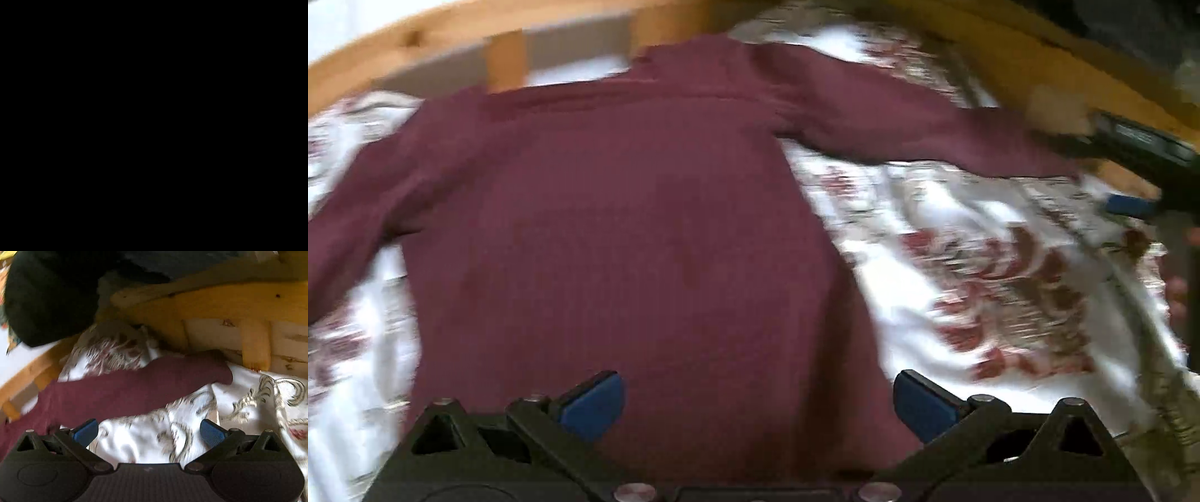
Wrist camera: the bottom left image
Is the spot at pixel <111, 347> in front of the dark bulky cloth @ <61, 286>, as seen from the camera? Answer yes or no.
No
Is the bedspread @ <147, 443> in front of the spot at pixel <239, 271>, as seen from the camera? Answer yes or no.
No
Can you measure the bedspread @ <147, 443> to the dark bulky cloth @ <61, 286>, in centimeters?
~27.5 cm
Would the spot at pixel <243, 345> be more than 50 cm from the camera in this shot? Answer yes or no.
No
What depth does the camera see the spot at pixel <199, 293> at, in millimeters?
~225 mm
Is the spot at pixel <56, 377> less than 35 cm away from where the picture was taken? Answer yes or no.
No
